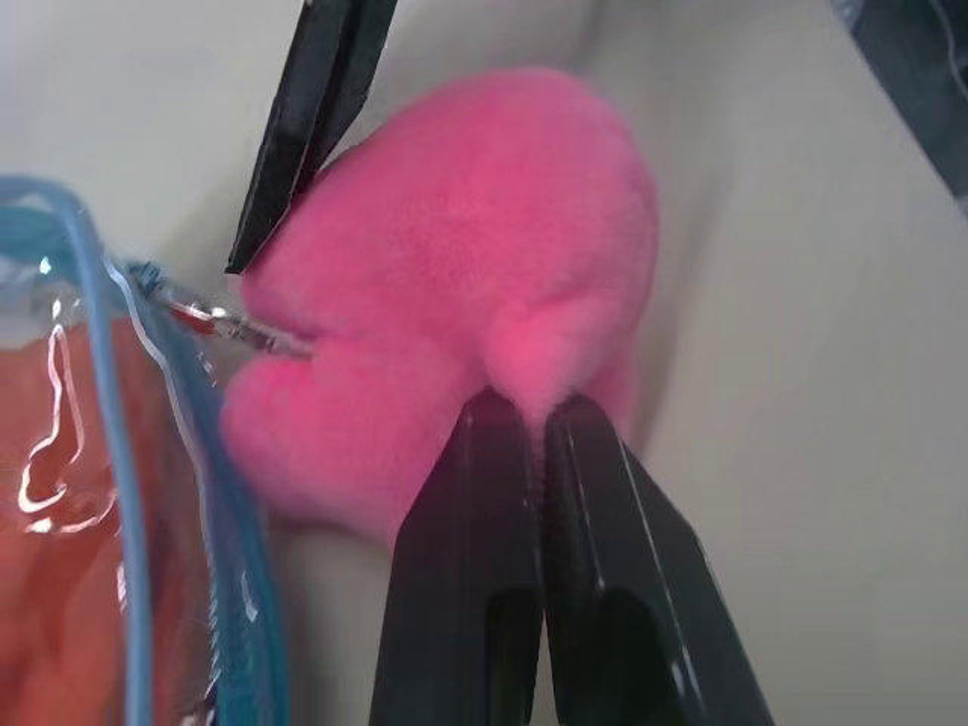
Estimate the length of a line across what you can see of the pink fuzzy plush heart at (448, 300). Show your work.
Physical size ≈ 8.9 cm
Edges: (223, 409), (657, 201)
Size in pixels = √((657 − 223)² + (409 − 201)²) = 481 px
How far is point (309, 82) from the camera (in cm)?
11.6
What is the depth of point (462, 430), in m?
0.078
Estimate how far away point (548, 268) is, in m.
0.088
